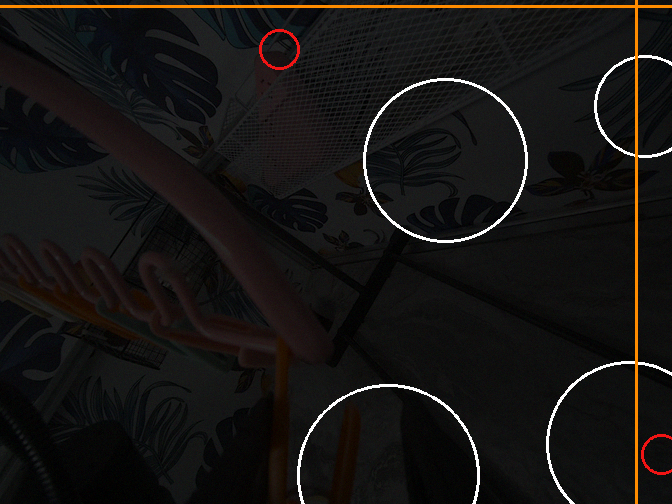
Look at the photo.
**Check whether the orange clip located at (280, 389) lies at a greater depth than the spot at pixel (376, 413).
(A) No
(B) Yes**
A

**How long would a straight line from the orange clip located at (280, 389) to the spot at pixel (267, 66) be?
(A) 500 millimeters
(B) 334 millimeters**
B

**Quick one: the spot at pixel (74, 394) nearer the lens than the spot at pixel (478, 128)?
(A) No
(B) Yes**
A

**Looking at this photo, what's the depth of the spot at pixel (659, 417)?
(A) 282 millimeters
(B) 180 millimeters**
A

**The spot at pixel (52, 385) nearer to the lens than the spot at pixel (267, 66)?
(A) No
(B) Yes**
A

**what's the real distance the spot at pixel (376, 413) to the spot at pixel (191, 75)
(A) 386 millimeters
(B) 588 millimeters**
B

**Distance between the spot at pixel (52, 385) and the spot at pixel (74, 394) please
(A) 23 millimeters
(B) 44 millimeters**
B

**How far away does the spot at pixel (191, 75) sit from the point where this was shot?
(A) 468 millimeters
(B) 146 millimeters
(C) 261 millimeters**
A

